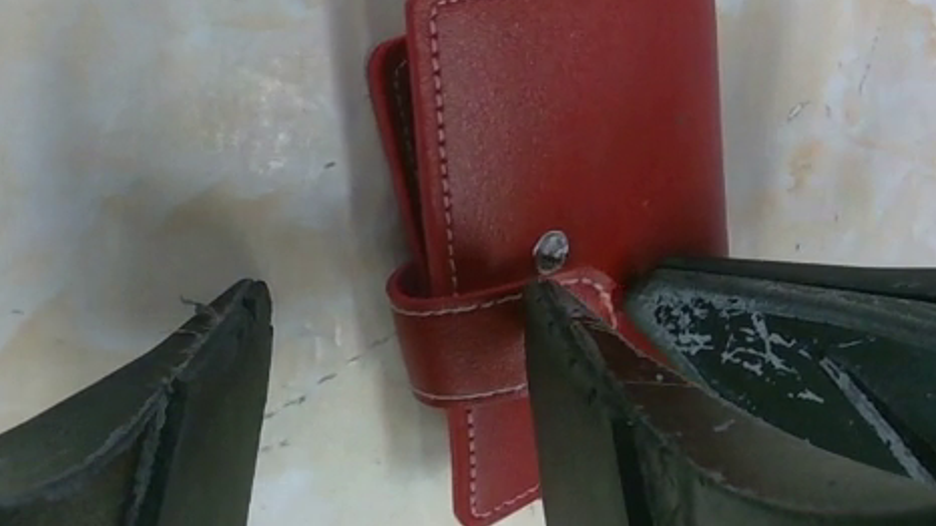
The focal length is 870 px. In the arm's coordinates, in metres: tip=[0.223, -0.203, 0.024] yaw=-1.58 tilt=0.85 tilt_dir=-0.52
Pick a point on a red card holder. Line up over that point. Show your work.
Red card holder: at (545, 83)
Going straight down, the gripper lands at: (351, 280)
Offset right in the picture ≈ 0.030 m
Offset up in the picture ≈ 0.037 m
Picture right, in the arm's axes = (cos(yaw), sin(yaw)) = (cos(-1.58), sin(-1.58)) = (-0.009, -1.000)
Picture up, in the arm's axes = (-sin(yaw), cos(yaw)) = (1.000, -0.009)
Move = offset right * picture right + offset up * picture up = 0.030 * (-0.009, -1.000) + 0.037 * (1.000, -0.009) = (0.037, -0.030) m
New position = tip + move = (0.223, -0.203) + (0.037, -0.030) = (0.260, -0.233) m
Distance to move = sqrt(0.037^2 + (-0.030)^2) = 0.048 m
Lined up before moving (within 0.02 m)? 0.048 >= 0.02, so no
